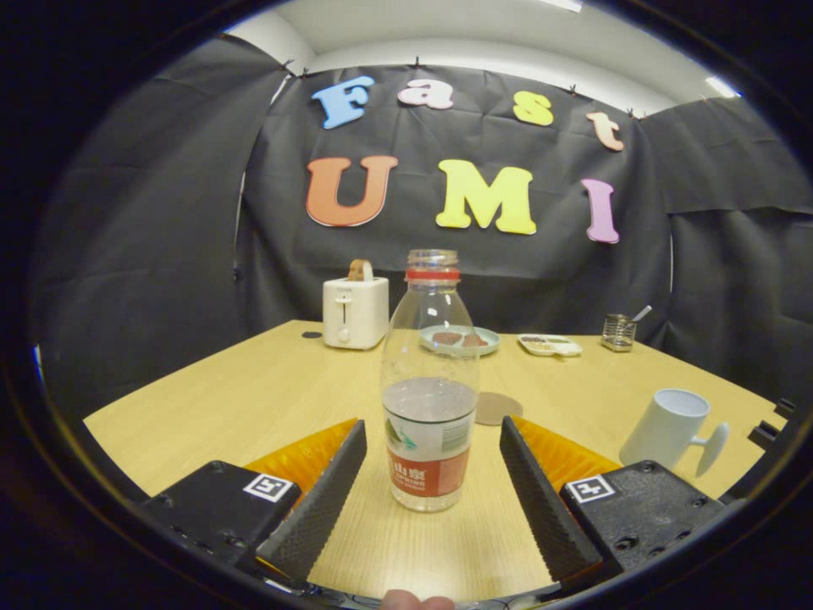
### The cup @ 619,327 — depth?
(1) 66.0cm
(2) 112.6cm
(1)

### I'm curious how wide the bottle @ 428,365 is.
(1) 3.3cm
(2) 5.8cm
(2)

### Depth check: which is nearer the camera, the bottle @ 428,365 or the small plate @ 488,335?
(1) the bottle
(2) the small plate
(1)

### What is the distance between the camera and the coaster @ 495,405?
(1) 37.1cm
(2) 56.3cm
(1)

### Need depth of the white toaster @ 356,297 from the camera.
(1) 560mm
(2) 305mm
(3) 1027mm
(1)

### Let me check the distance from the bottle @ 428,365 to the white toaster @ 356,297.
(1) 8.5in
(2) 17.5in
(2)

